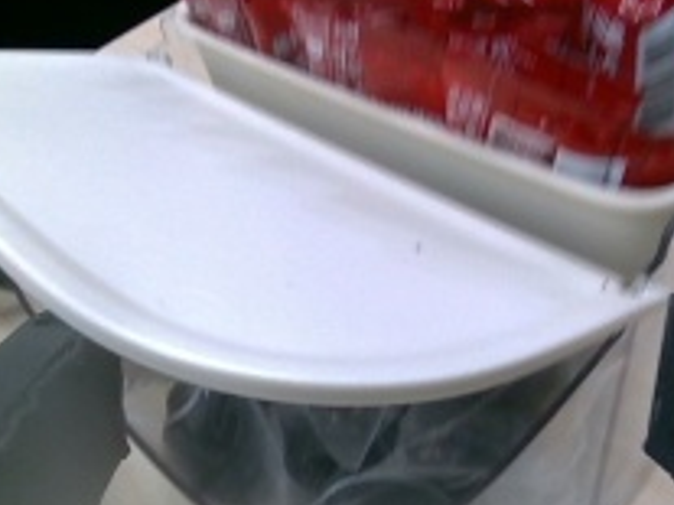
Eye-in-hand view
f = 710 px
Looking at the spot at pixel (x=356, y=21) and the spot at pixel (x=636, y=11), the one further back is the spot at pixel (x=356, y=21).
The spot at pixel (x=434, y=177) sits 15.4 centimeters from the camera.
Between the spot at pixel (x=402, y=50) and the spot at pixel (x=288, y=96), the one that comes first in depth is the spot at pixel (x=402, y=50).
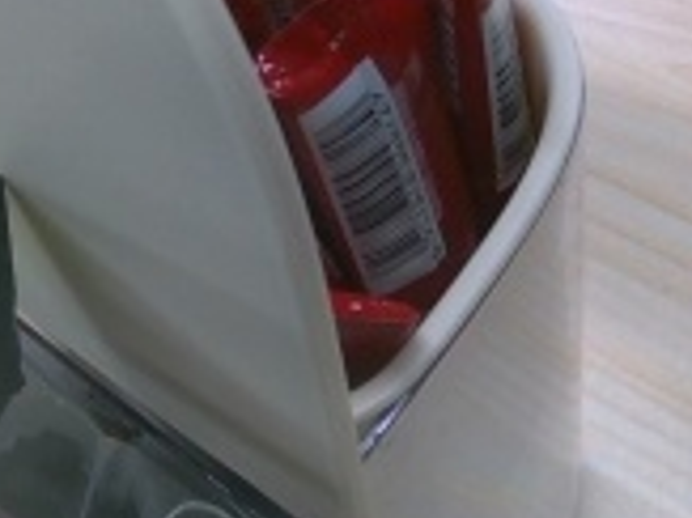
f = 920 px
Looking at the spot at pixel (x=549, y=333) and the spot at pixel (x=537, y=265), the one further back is the spot at pixel (x=549, y=333).
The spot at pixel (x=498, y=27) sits 11.0 centimeters from the camera.
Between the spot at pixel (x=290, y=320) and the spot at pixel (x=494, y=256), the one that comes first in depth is the spot at pixel (x=290, y=320).
